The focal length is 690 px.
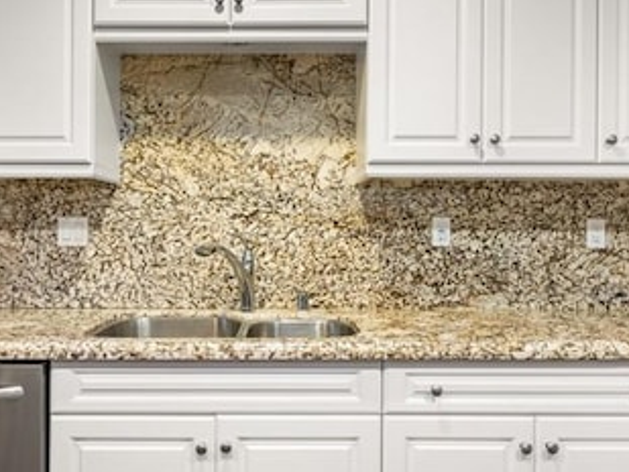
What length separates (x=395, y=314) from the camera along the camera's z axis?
252 cm

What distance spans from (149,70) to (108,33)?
359 mm

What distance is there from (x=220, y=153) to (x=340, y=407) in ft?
3.72

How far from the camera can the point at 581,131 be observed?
2279 mm

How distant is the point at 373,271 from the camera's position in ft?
8.59

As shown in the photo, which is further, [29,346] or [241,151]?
[241,151]

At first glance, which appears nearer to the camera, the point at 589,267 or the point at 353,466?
the point at 353,466

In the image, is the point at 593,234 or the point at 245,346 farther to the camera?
the point at 593,234

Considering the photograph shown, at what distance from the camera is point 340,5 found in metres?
2.24

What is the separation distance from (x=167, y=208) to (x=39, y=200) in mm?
488

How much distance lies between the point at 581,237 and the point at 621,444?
900mm

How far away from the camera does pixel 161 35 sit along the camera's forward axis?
2.25 m

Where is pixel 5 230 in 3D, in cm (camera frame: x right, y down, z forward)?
(-118, -2, 258)

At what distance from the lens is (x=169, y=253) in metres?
2.61

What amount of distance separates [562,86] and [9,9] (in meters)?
1.82

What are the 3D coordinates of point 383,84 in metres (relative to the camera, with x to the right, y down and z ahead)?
(0.22, -0.50, 2.26)

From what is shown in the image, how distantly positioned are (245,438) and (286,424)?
0.39 ft

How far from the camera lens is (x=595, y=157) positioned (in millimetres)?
2285

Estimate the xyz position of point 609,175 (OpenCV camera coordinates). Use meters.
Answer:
(0.97, -0.20, 2.30)

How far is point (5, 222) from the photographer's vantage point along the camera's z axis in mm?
2577

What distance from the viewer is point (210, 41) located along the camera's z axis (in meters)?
2.28
